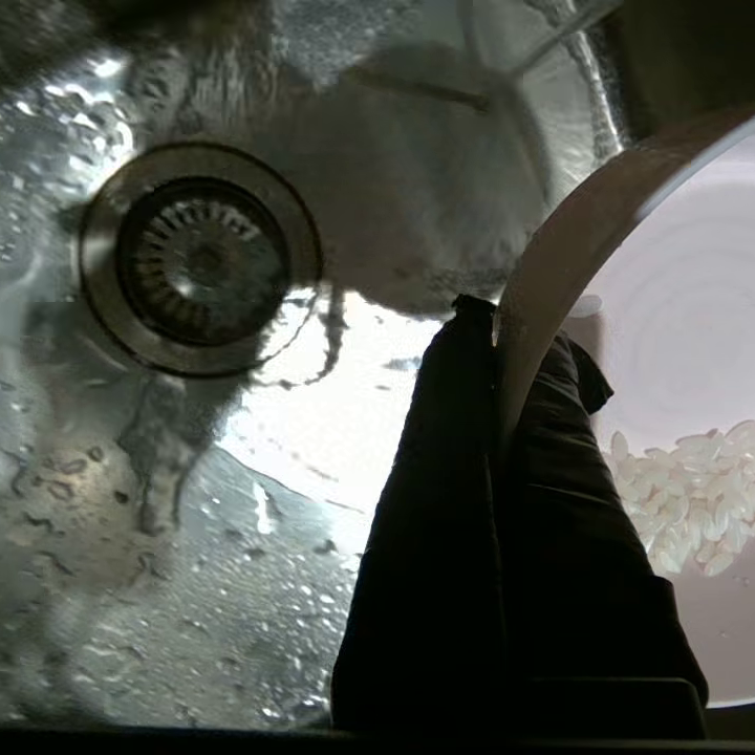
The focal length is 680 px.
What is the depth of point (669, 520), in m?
0.172
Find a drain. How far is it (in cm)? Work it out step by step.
Pixel: (200, 244)
Endpoints: (82, 236), (316, 282)
Size in pixels = √((316 − 82)² + (282 − 236)²) = 238 px
True size ≈ 11.5 cm
Distance = focal length × true size ÷ size in pixels = 680 × 11.5 ÷ 238 = 32.9 cm
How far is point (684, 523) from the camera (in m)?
0.173
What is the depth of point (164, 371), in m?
0.354
